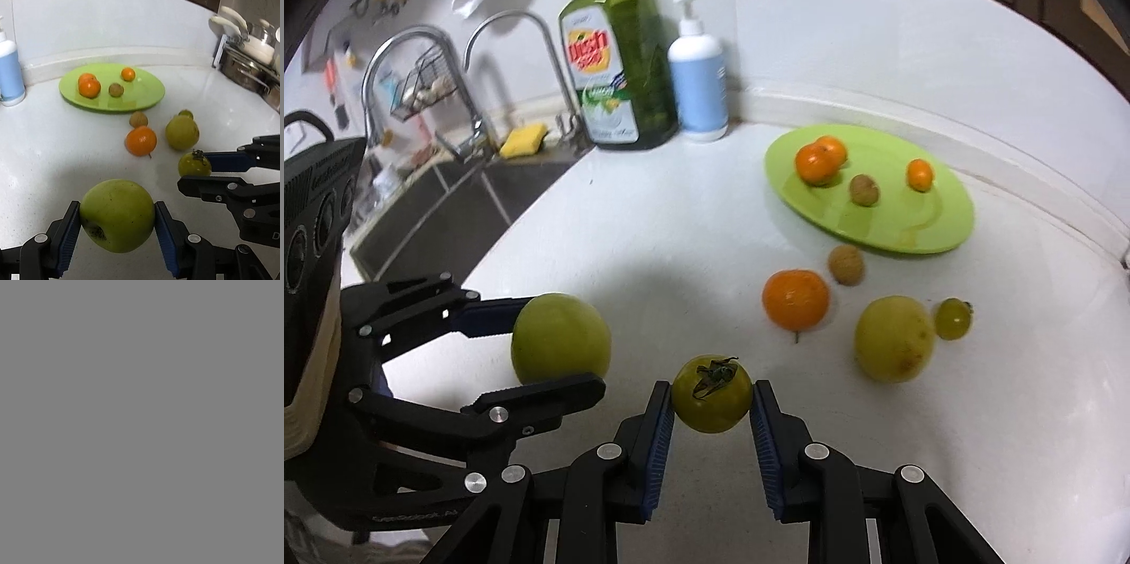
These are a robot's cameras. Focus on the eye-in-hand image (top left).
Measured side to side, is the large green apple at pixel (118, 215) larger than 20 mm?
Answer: yep
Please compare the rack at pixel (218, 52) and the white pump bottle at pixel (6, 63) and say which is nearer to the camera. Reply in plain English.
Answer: Between the rack at pixel (218, 52) and the white pump bottle at pixel (6, 63), the one closer to the camera is the white pump bottle.
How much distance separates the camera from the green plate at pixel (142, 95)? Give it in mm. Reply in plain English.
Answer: The green plate at pixel (142, 95) appears at a camera distance of 336 mm.
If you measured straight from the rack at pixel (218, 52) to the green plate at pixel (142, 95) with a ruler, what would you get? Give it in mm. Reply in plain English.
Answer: Taking depth into account, the rack at pixel (218, 52) and the green plate at pixel (142, 95) are 513 mm apart.
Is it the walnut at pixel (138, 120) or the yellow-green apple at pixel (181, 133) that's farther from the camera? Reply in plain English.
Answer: Between the yellow-green apple at pixel (181, 133) and the walnut at pixel (138, 120), the one that lies farther from the camera is the walnut.
